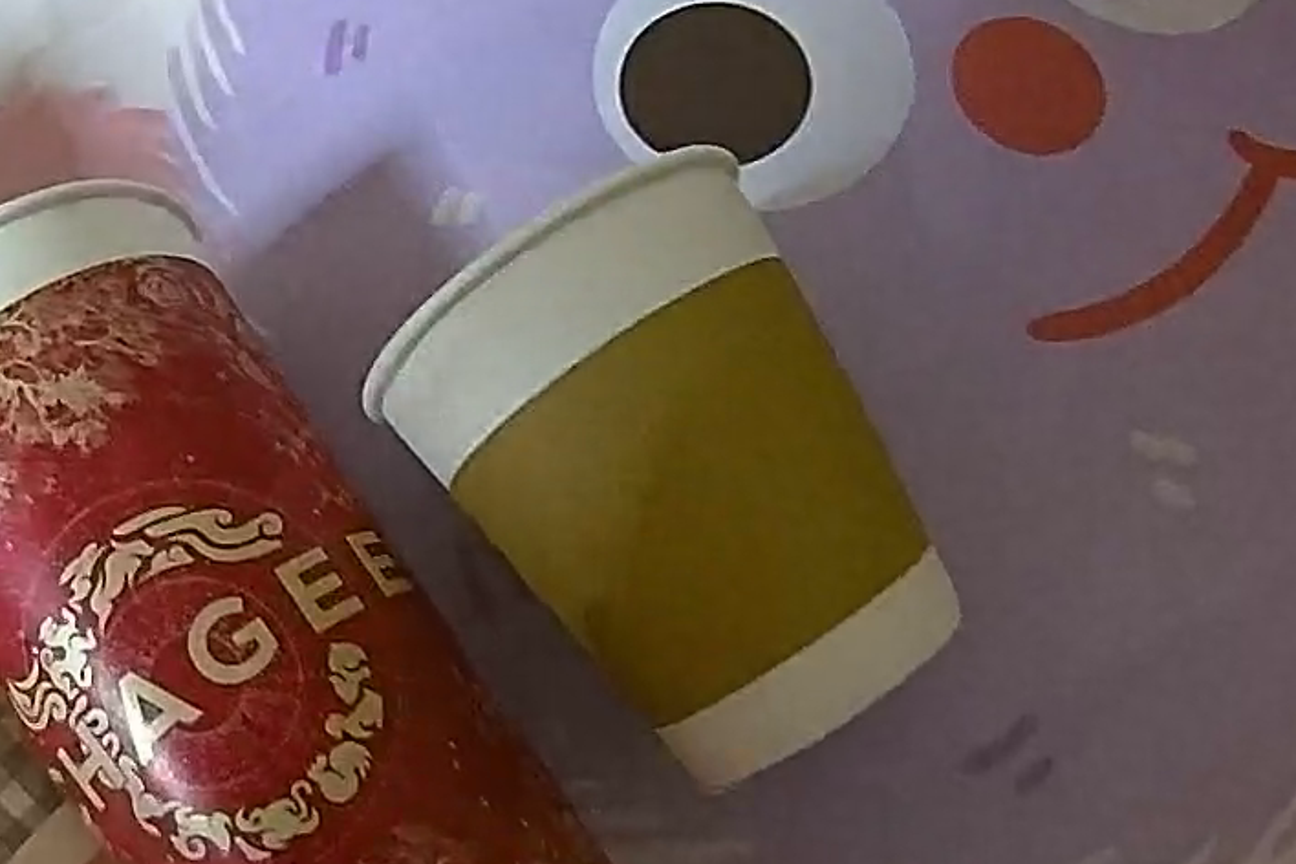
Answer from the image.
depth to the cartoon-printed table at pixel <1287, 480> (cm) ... 18.2
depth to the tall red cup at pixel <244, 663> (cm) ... 15.8
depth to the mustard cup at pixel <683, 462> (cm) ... 15.1
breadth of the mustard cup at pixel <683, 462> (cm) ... 5.8
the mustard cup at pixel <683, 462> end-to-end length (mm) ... 84
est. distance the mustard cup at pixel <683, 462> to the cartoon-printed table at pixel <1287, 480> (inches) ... 5.4
